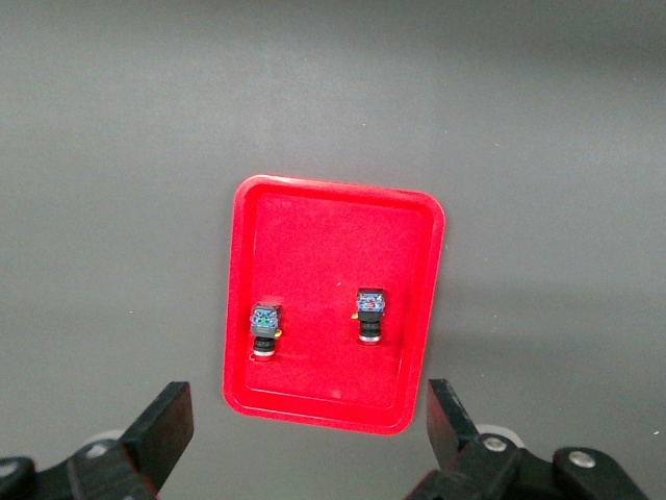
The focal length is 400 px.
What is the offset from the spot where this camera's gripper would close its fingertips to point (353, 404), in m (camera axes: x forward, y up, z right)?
(0.416, -0.154, 0.035)

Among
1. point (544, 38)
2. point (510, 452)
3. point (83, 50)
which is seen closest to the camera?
point (510, 452)

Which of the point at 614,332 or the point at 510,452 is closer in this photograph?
the point at 510,452

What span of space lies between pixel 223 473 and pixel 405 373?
12.99 inches

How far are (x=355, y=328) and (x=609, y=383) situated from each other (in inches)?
14.00

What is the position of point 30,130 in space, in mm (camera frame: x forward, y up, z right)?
(542, 168, -415)

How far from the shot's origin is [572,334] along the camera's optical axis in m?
0.538

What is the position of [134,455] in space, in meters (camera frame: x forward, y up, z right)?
(0.112, -0.056, -0.056)

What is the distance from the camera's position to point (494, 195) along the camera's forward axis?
0.513 m

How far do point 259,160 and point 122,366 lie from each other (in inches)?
14.58

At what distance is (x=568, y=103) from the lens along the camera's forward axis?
48.7 centimetres

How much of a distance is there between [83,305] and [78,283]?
0.033m

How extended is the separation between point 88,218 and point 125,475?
56.6 cm

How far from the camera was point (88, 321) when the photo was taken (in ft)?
1.934

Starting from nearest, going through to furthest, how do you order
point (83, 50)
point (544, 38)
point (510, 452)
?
point (510, 452), point (544, 38), point (83, 50)

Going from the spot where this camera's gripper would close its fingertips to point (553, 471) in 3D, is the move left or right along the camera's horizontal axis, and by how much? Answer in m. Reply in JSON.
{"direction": "right", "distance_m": 0.065}

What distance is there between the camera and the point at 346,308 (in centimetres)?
55.5

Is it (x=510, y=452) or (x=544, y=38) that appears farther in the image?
(x=544, y=38)

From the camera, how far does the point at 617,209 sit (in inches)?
19.87

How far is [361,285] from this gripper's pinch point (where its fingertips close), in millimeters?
386

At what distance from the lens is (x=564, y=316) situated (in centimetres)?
53.5

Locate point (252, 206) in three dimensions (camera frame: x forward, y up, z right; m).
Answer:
(0.526, 0.062, -0.109)

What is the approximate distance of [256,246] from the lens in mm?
547

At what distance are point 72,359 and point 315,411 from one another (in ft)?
1.235

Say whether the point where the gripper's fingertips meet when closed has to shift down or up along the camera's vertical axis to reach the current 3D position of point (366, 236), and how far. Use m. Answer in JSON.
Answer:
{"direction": "up", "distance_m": 0.085}

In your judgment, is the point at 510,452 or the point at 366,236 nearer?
the point at 510,452

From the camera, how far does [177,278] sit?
567mm
